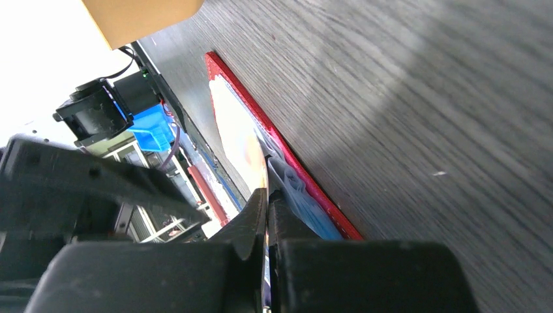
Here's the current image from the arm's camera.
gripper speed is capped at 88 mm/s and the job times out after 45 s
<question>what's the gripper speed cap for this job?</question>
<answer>the gripper speed is capped at 88 mm/s.</answer>
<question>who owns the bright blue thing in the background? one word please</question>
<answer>unknown</answer>
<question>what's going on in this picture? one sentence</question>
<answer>a black gripper is reaching down to a red-edged item with some white and bluish material on a grey wood-grain surface, with a cluttered background off to the left.</answer>
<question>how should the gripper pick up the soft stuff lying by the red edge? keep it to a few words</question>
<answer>pinch it gently and lift slowly</answer>
<question>What's the distance from my viewpoint to the point at x=287, y=153? Answer in a sentence.</question>
<answer>The point at x=287, y=153 is at a depth of 12.2 cm.</answer>
